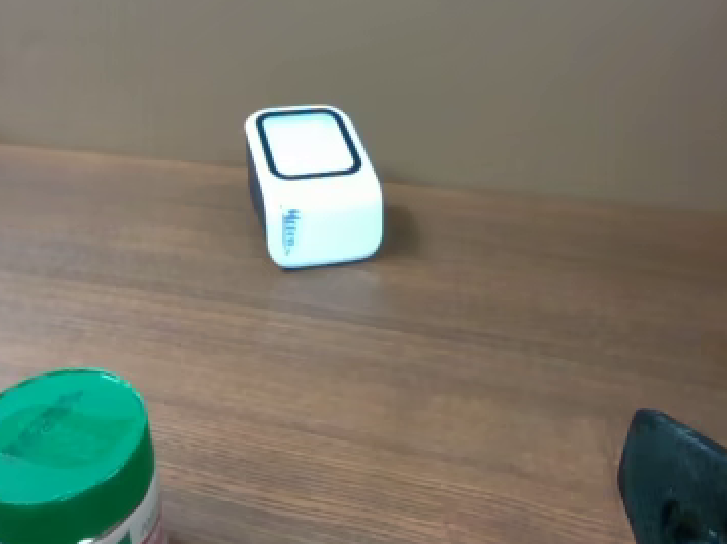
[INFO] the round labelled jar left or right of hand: Left.
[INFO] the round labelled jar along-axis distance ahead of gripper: 62 mm.
